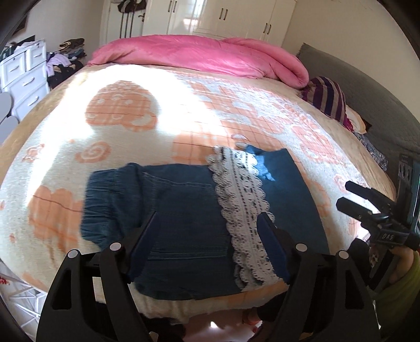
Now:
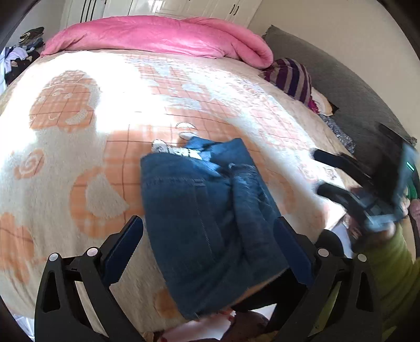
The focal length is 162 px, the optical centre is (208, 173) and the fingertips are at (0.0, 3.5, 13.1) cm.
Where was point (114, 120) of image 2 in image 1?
[177, 126]
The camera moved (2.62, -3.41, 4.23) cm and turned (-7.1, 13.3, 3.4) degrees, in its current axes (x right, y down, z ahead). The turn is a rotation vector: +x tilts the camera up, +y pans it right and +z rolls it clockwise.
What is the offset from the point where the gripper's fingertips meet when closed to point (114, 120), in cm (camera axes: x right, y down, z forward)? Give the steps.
In image 1: (177, 126)
Lens distortion: too large to triangulate
Depth by eye ≈ 24.2 cm
Right of the camera ≈ -16.9 cm
Down from the camera ≈ -9.6 cm
Offset = (right, down, depth) - fingertips = (-16.9, -9.6, 24.2) - (0.0, 3.5, 13.1) = (-16.9, -13.1, 11.1) cm
Would closing now pinch that exact spot? no
